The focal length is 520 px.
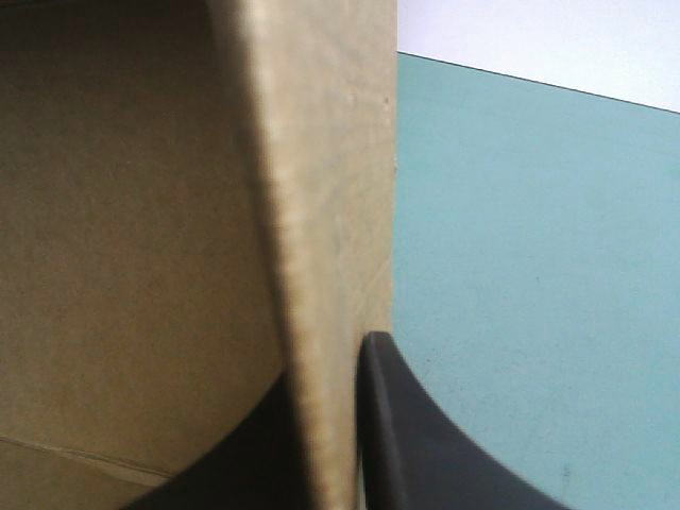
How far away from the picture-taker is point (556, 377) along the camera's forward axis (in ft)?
1.34

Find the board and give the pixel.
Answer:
[320,159]

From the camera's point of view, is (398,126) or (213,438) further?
(398,126)

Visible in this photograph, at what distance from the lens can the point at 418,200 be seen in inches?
18.81

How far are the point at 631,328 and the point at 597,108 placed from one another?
22.3 centimetres

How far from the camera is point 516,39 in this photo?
0.53m

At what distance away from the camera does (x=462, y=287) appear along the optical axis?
1.446 feet

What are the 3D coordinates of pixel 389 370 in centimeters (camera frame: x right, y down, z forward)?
(0.9, 2.6, 9.8)

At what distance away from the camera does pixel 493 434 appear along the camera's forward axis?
390mm

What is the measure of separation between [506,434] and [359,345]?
0.33 m

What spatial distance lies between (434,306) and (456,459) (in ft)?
1.21

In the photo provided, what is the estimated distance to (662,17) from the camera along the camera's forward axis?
50.0 centimetres

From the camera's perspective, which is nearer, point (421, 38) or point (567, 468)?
point (567, 468)

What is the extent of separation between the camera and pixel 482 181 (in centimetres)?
48.7

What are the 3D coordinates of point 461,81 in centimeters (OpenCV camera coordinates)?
(12.6, -15.3, 53.9)

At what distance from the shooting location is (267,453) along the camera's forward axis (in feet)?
0.24

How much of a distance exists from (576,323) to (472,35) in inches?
11.75

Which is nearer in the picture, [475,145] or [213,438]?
[213,438]
